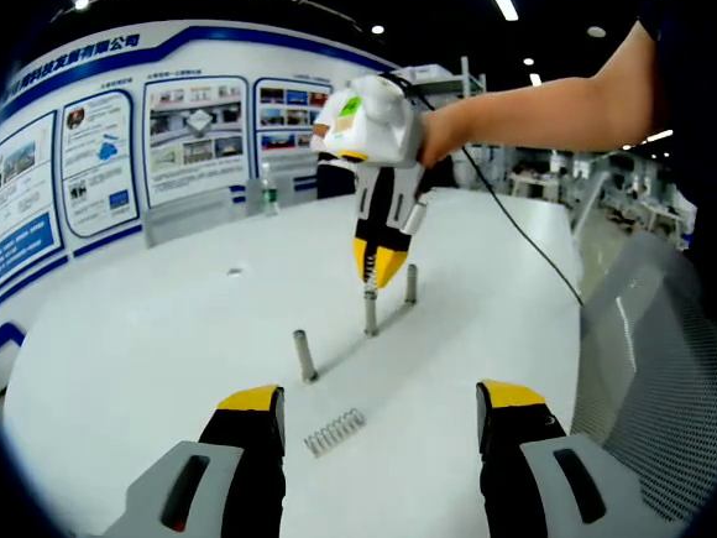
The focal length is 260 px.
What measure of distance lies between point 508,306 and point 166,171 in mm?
2248

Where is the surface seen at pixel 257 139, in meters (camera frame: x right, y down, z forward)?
(-0.936, -1.172, 2.054)

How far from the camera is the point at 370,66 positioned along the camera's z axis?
2646 mm

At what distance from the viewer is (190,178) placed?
1.712 meters

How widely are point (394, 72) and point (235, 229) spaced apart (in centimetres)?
249.9

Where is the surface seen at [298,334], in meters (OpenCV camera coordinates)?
(-0.053, 0.057, 0.221)

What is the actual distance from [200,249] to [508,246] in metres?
0.852

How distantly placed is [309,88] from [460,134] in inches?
107.88

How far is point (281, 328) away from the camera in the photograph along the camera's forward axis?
32.6 cm

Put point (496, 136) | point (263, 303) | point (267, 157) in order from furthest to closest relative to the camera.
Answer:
point (267, 157), point (263, 303), point (496, 136)

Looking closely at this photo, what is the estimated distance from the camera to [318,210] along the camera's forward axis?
1062 millimetres

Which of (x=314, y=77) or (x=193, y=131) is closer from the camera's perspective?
(x=193, y=131)

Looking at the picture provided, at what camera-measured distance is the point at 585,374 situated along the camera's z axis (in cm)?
20.5

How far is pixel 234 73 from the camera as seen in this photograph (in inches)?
64.09

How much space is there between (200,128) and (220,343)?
2.131 m

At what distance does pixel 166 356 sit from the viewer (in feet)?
0.855

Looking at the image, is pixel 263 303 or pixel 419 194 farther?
pixel 263 303

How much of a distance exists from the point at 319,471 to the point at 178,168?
2.222 meters

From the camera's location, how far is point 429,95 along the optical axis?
233.8 centimetres

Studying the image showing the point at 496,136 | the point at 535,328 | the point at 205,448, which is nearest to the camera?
the point at 205,448

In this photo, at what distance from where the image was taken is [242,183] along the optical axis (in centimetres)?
209.2

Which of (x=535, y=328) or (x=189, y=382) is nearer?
(x=189, y=382)

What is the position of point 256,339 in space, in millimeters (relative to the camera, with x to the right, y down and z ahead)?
(-129, 89, 305)
